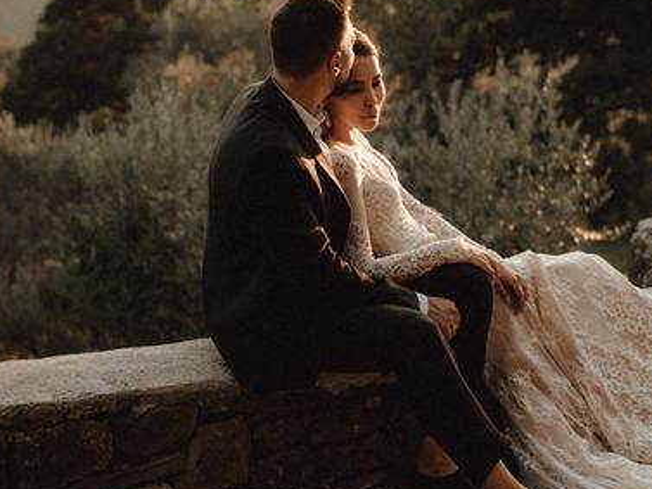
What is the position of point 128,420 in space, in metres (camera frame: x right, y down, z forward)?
(-0.55, 0.49, 3.76)

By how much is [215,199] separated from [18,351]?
5.65m

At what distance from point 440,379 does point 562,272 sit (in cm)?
80

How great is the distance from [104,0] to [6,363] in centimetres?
2058

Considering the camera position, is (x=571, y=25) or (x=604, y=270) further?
(x=571, y=25)

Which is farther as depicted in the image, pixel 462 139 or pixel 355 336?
pixel 462 139

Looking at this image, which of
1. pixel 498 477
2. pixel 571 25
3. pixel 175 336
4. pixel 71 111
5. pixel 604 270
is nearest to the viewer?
pixel 498 477

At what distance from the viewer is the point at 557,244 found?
8819 mm

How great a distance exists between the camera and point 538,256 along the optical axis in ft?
13.5

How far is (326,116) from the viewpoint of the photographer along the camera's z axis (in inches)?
162

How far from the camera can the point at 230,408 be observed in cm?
387

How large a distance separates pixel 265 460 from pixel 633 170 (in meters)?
12.4

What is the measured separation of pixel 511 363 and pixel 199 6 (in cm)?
1674

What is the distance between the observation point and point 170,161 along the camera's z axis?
8244 mm

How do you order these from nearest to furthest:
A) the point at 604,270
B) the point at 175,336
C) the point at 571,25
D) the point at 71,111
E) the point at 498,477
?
1. the point at 498,477
2. the point at 604,270
3. the point at 175,336
4. the point at 571,25
5. the point at 71,111

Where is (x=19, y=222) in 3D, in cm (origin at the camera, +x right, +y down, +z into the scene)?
(-230, -17, 1003)

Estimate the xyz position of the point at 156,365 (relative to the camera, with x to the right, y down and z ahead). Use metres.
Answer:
(-0.50, 0.35, 3.91)

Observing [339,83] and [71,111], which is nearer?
[339,83]

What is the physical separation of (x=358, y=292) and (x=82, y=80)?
19.7 metres

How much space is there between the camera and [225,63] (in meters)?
13.4

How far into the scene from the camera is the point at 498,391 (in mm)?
4088

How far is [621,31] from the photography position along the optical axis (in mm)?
17178

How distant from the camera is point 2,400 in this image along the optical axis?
363cm
